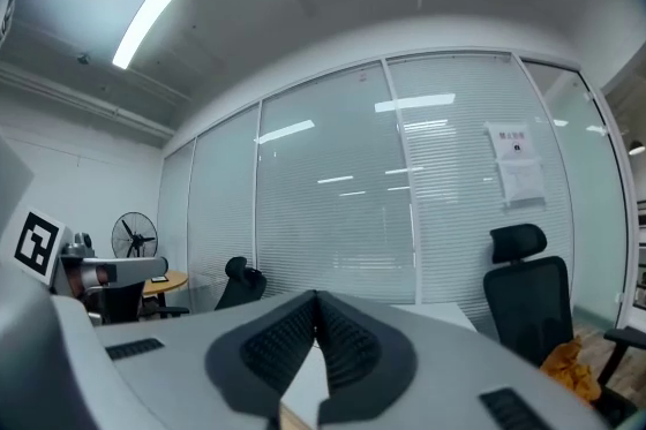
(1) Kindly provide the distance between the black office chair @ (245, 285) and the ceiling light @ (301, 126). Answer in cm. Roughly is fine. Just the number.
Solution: 117
